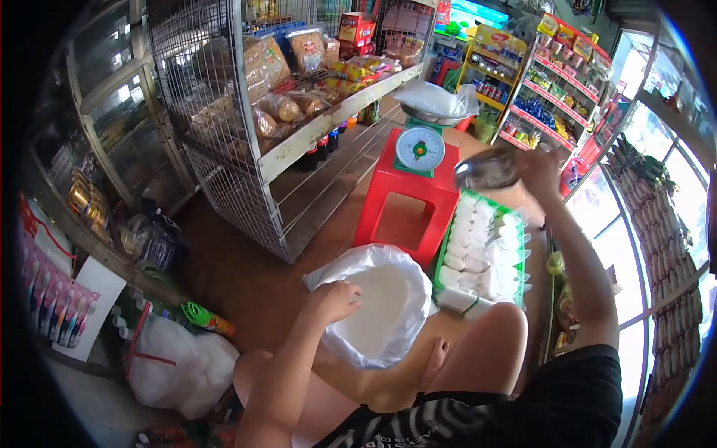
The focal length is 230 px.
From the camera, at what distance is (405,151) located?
2.065 ft

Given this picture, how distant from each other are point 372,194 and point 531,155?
19.49 inches

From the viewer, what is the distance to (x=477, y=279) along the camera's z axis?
0.839 meters

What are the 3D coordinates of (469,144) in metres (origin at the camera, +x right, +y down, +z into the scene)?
(0.834, -0.670, 1.779)

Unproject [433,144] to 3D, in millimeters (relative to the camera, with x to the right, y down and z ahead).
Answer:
(169, -218, 600)

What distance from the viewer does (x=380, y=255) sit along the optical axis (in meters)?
0.717

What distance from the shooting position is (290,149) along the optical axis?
50.7 centimetres

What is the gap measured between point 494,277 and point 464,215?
333 millimetres

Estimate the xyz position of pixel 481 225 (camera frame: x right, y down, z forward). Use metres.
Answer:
(0.533, 0.015, 1.037)

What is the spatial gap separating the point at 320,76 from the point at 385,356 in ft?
3.703

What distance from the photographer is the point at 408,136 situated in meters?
0.601

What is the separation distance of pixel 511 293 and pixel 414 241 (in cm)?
61.5

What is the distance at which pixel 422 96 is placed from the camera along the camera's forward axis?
49.1cm

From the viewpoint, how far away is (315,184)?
1120mm

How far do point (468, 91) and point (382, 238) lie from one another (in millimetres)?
835

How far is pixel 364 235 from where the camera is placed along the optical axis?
2.935ft

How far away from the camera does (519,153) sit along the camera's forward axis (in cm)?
39.2

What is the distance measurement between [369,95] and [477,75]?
1797 mm
